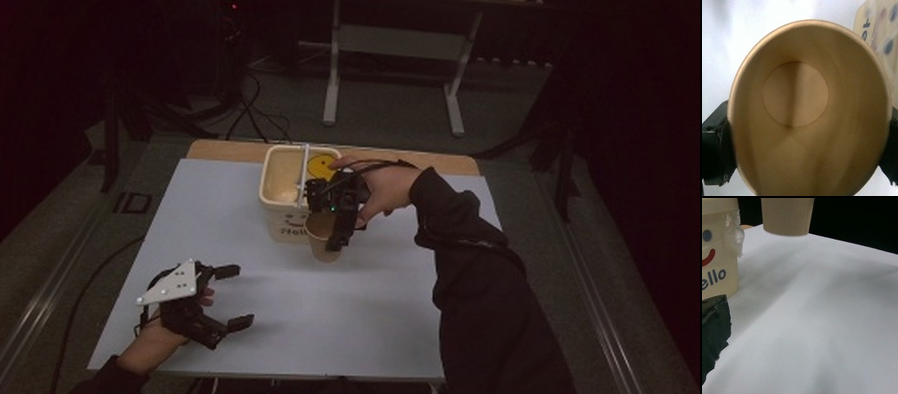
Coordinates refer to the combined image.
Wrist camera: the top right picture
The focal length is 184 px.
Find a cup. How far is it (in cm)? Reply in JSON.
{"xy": [808, 127], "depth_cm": 13.6}
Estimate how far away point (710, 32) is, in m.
0.26
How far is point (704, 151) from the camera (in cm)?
6.6
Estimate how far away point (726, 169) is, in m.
0.07
